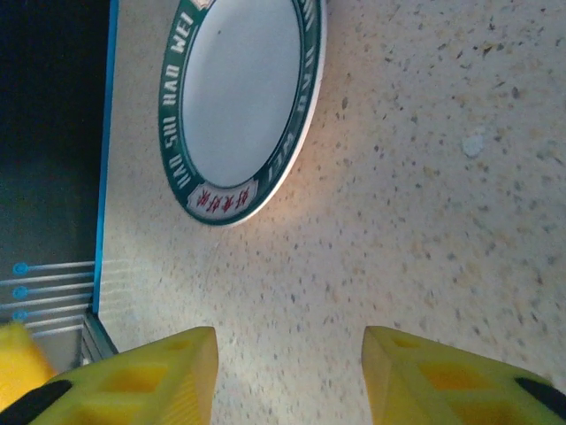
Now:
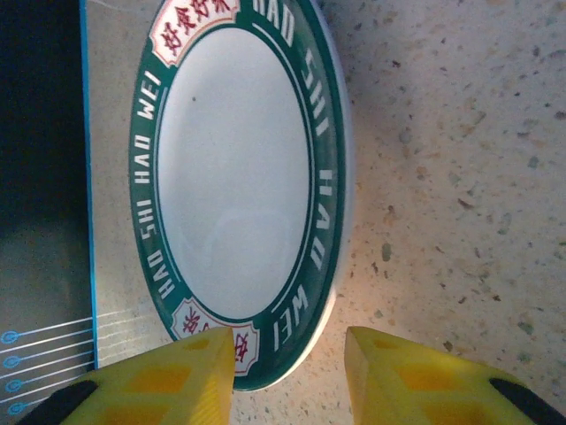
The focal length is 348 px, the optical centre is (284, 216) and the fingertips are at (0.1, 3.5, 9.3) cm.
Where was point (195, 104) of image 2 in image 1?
[219, 36]
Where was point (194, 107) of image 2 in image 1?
[218, 38]
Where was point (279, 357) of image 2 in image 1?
[272, 182]
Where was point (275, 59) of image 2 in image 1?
out of view
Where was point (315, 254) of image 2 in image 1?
[300, 106]
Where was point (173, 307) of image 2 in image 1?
[189, 192]
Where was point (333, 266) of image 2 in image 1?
[309, 99]
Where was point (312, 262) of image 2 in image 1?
[298, 111]
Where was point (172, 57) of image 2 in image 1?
[204, 1]
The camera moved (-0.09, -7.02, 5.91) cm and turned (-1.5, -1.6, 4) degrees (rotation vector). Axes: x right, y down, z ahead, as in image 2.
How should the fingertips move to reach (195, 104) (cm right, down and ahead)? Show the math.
Same point in image 1: (219, 36)
Lens distortion: small
Without the rotation = (219, 36) rotated by (1.5, 1.6, -4) degrees = (215, 30)
Parallax in y = 30 − 104 = -74 px
Pixels from centre = 30 − 216 = -186 px
Depth = (focal length × move down − pixels from centre × move ahead) ÷ parallax = (348 × (-7.02) − (-186) × 5.91) ÷ (-74) = (-2442.96 − (-1099.26)) ÷ (-74) = -1343.7 ÷ (-74) = 18.2 cm
Right of the camera = (x − centre x) × depth ÷ focal length = (195 − 284) × 18.2 ÷ 348 = -4.7 cm
Down from the camera = (y − centre y) × depth ÷ focal length = (104 − 216) × 18.2 ÷ 348 = -5.9 cm
From the fingertips = (right, down, depth) − fingertips = (-4.7, -5.9, 18.2) − (0.1, 3.5, 9.3) = (-4.8, -9.4, 8.9) cm
Between the fingers? no
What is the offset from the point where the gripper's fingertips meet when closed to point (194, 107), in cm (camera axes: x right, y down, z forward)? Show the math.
Same point in image 1: (218, 38)
Lens distortion: small
Without the rotation = (218, 38) rotated by (1.5, 1.6, -4) degrees = (215, 32)
Parallax in y = 32 − 107 = -75 px
Pixels from centre = 32 − 216 = -184 px
Depth = (focal length × move down − pixels from centre × move ahead) ÷ parallax = (348 × (-7.02) − (-184) × 5.91) ÷ (-75) = (-2442.96 − (-1087.44)) ÷ (-75) = -1355.52 ÷ (-75) = 18.1 cm
Right of the camera = (x − centre x) × depth ÷ focal length = (194 − 284) × 18.1 ÷ 348 = -4.7 cm
Down from the camera = (y − centre y) × depth ÷ focal length = (107 − 216) × 18.1 ÷ 348 = -5.7 cm
From the fingertips = (right, down, depth) − fingertips = (-4.7, -5.7, 18.1) − (0.1, 3.5, 9.3) = (-4.8, -9.2, 8.8) cm
Between the fingers? no
